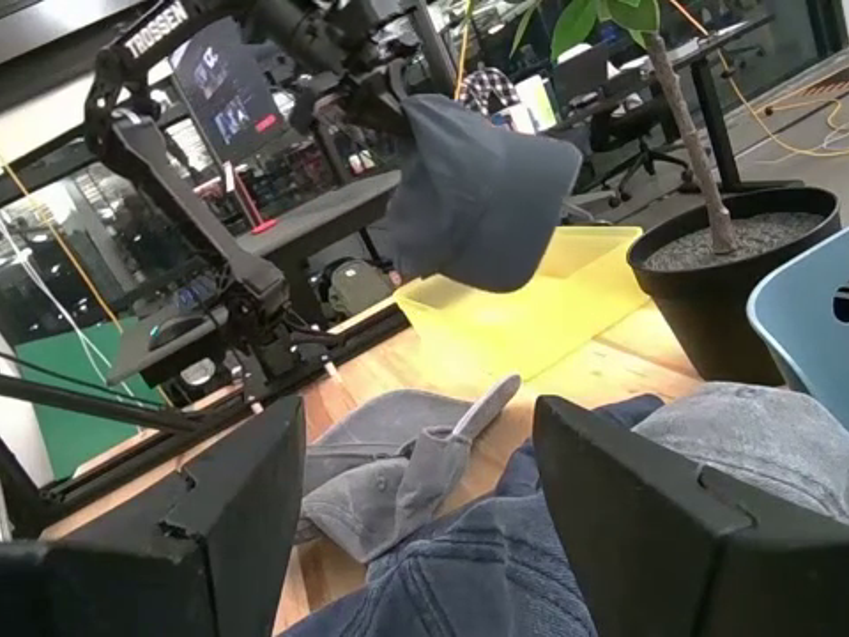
Operator: Name the horizontal side of the gripper, as seen in the picture, where the potted plant is.
Robot: Right
Operator: would the gripper's fingertips end up short of the potted plant after going 0.5 meters forward? Return a boolean.
Robot: False
